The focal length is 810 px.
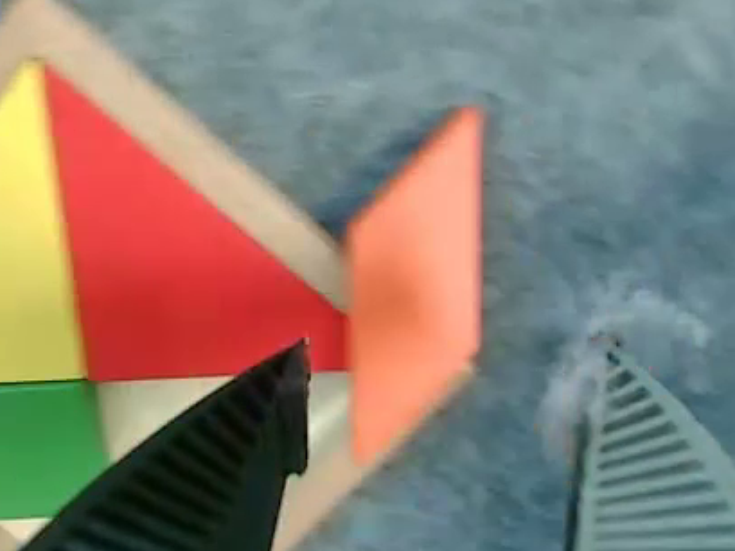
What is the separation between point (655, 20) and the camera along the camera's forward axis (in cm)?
16.6

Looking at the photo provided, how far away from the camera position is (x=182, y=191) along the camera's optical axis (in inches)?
6.55

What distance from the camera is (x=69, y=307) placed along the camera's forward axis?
0.174m

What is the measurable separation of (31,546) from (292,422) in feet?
0.139

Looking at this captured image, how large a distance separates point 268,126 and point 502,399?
8.2 cm

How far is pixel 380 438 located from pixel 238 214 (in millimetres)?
58

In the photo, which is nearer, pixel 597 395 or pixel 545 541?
pixel 597 395

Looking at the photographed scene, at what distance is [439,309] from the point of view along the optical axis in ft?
0.560

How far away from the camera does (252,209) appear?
168mm

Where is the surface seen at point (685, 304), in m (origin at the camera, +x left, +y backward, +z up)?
(-0.070, -0.184, -0.006)

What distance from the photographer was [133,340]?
176 millimetres

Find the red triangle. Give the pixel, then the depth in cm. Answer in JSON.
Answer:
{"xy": [171, 262], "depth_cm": 17.1}

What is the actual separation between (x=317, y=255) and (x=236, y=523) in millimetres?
81

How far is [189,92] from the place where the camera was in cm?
17.0

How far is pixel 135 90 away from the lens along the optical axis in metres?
0.161

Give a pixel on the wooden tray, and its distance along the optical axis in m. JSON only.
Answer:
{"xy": [27, 11], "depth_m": 0.158}

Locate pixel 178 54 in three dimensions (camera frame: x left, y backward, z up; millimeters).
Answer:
(40, -168, 46)

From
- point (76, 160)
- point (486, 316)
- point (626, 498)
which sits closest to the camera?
point (626, 498)

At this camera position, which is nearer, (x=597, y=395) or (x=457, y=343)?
(x=597, y=395)
